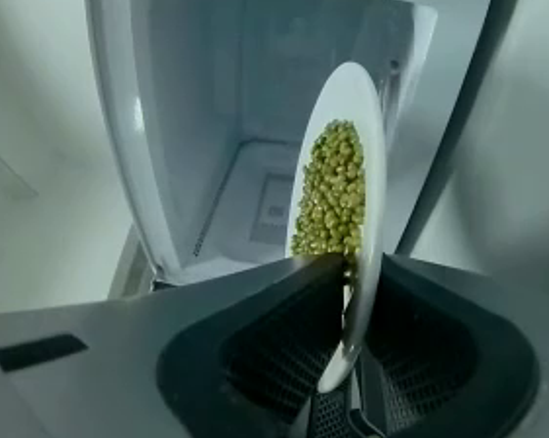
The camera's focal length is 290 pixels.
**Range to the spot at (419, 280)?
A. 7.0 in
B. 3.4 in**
B.

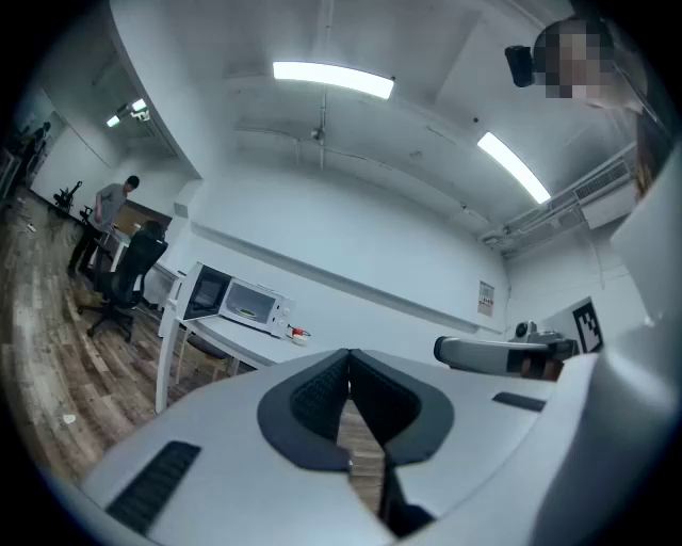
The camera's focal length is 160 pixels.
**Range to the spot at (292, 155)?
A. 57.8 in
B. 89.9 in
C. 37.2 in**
B.

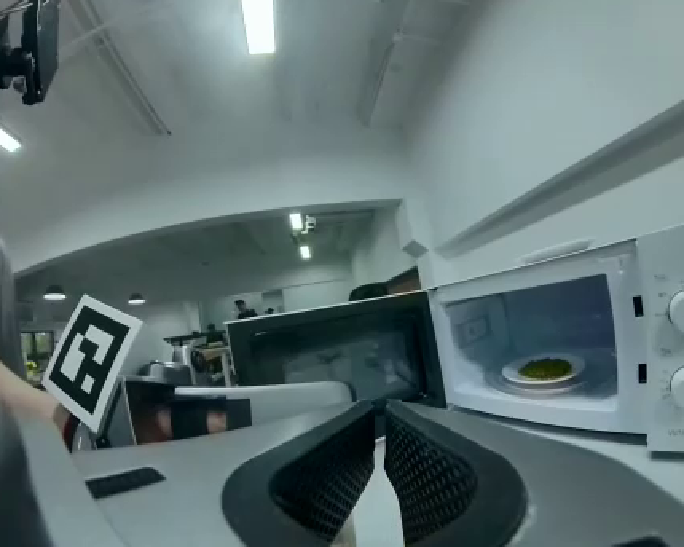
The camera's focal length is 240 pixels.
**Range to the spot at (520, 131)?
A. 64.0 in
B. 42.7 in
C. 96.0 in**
B.

